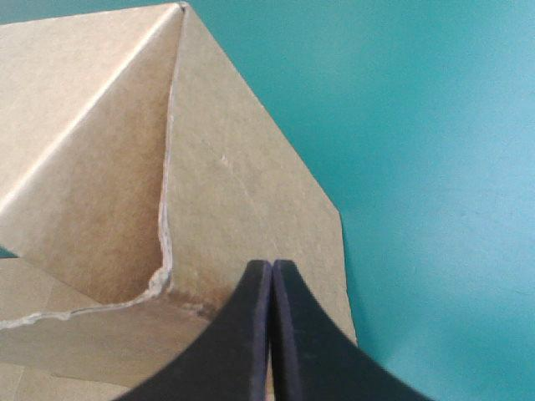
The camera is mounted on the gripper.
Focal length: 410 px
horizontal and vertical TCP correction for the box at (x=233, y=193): 0.013 m to the left, 0.017 m up.
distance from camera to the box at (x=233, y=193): 0.149 m.
